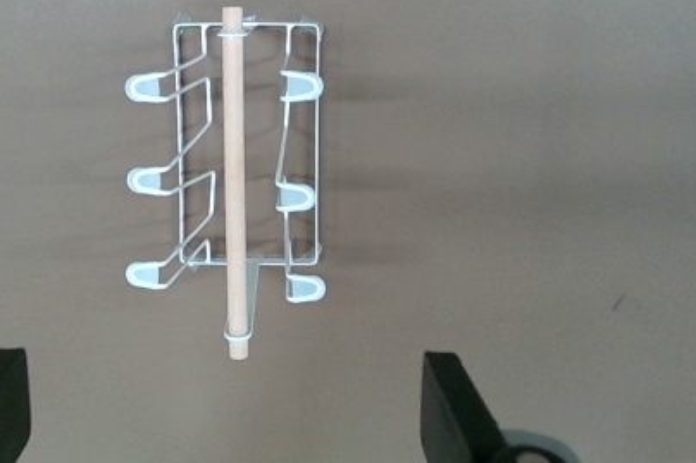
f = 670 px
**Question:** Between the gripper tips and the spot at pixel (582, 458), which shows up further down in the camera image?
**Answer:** In the camera image, the spot at pixel (582, 458) appears further down.

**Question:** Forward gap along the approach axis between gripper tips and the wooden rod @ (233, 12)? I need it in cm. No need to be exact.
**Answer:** Still 28 cm.

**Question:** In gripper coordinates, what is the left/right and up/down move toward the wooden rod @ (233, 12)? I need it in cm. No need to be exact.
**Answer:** It's 1 cm to the left and 12 cm up.

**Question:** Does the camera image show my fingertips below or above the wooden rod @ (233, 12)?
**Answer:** The fingertips appear below the wooden rod @ (233, 12) in the camera image.

